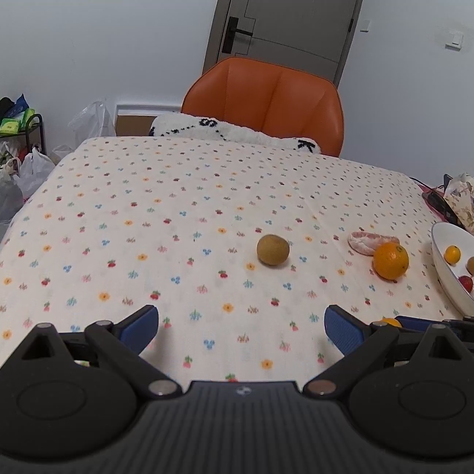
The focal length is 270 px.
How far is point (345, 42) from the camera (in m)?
1.331
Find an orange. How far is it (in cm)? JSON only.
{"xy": [390, 257], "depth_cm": 23.7}
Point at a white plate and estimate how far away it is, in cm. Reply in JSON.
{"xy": [446, 234], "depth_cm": 31.2}
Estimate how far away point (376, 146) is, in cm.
128.1
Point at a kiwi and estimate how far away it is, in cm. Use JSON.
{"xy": [272, 247], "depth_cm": 22.2}
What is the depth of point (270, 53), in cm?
134.3
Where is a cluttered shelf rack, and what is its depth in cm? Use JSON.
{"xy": [31, 125], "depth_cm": 112.2}
